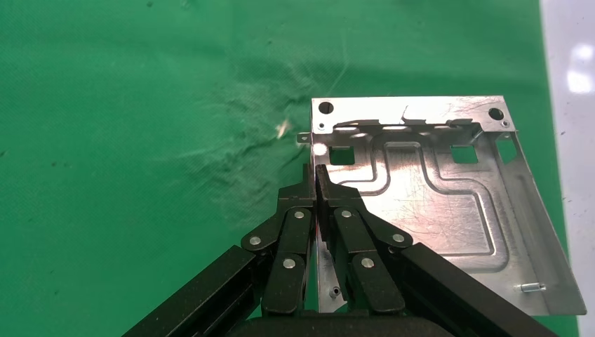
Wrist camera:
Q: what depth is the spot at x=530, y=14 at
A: about 25.1 centimeters
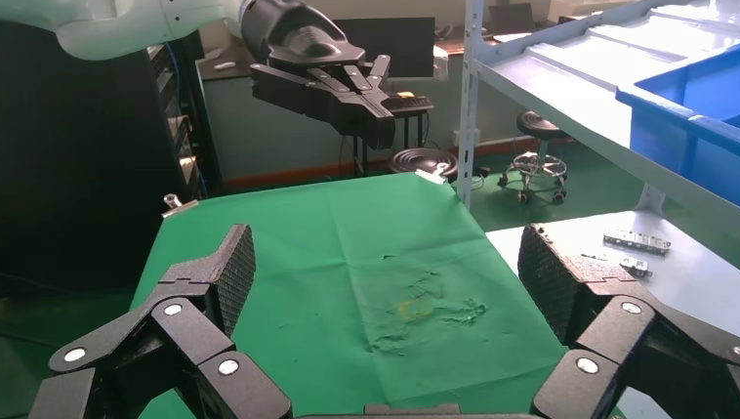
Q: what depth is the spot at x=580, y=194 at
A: about 251.5 centimeters
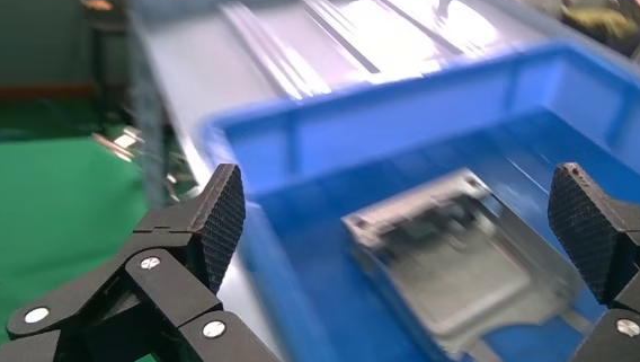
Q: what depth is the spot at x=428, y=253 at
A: about 30.7 centimeters
